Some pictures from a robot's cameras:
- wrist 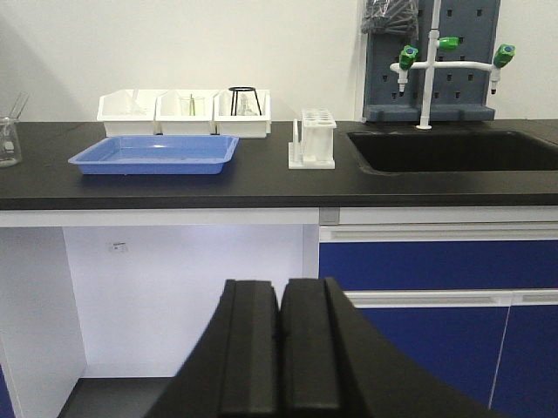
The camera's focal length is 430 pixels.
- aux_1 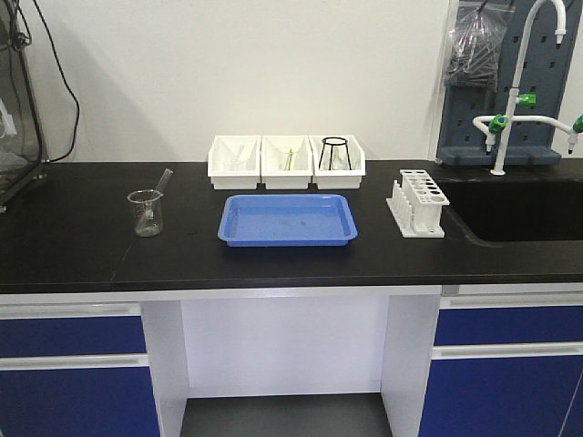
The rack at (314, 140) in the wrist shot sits 93 centimeters from the camera.
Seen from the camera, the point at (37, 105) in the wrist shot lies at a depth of 145 centimeters.
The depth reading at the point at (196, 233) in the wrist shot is 120 centimeters.
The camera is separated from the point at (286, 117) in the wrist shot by 147 centimeters.
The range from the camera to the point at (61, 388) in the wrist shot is 120 centimeters.
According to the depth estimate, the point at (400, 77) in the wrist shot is 113 centimeters from the camera.
